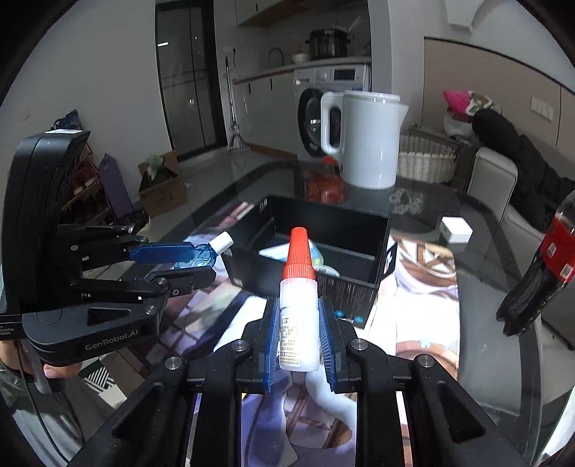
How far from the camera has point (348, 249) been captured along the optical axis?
1.014ft

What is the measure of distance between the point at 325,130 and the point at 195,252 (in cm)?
46.3

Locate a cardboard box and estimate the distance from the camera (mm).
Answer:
(164, 187), 1263 mm

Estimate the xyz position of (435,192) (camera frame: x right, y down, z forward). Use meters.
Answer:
(0.349, -0.142, 0.467)

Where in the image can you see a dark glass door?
(187,83)

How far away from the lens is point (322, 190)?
0.481m

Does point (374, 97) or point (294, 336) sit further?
point (374, 97)

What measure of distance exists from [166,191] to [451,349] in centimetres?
162.2

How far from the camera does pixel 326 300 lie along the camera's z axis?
4.41 inches

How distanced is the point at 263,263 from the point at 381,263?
114mm

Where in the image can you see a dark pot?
[329,43]

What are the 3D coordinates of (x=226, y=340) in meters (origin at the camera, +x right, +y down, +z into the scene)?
(-0.077, 0.099, 0.216)

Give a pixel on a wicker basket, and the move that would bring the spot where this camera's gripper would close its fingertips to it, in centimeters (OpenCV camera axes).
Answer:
(424,162), offset (53.9, -40.6, 64.6)

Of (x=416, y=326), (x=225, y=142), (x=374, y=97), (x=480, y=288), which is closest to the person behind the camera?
(x=416, y=326)

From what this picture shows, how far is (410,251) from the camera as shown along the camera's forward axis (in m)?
0.309

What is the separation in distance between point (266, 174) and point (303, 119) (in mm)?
1046

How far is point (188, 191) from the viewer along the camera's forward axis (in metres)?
1.628

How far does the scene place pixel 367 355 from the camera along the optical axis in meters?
0.069

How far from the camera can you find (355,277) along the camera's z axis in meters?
0.275

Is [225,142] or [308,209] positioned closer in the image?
[308,209]

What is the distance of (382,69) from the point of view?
81.1 cm
